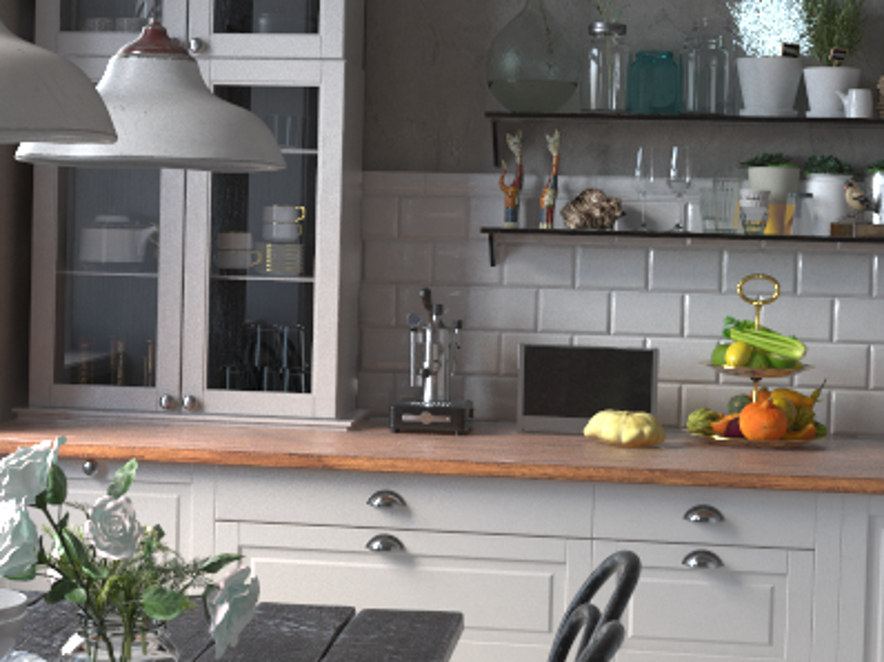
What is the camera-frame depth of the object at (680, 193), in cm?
501.2
